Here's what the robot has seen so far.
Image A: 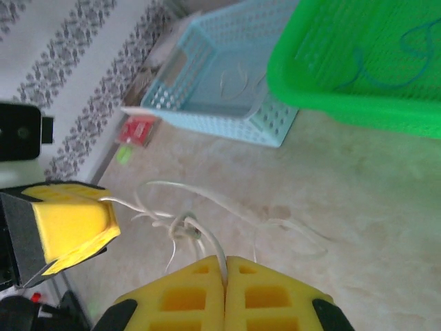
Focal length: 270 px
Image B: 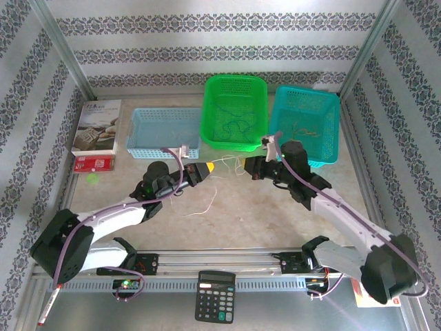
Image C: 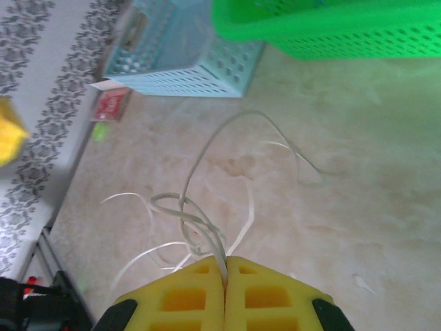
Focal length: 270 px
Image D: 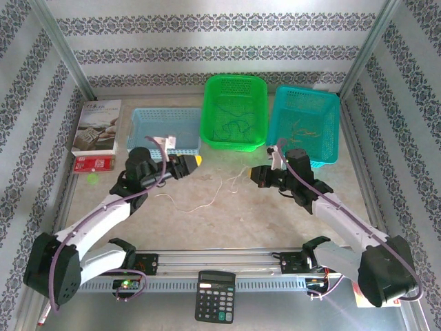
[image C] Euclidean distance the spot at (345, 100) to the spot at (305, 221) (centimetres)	11.5
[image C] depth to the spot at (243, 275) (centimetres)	7.5
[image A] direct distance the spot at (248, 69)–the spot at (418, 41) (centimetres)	25.0
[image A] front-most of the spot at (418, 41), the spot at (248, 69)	spot at (418, 41)
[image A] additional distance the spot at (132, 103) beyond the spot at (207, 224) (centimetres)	28.1
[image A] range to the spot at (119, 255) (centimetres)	48.4
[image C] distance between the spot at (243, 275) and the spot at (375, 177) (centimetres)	17.5
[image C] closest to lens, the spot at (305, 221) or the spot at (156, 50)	spot at (305, 221)
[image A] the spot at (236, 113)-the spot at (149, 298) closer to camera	spot at (149, 298)
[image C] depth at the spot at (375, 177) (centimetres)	20.7
